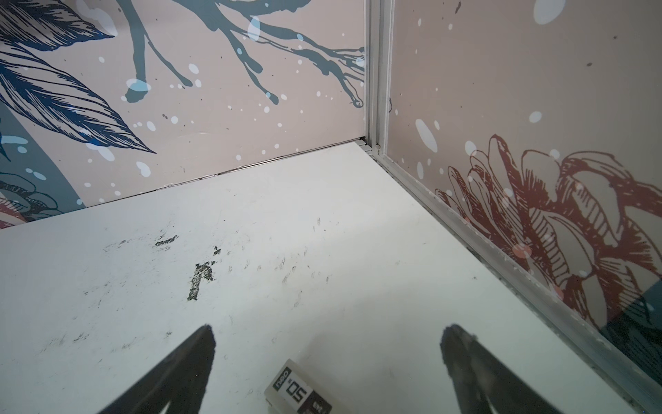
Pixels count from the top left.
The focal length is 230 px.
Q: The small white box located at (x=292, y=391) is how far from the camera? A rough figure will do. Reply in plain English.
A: From the lens, the small white box located at (x=292, y=391) is about 14 cm away.
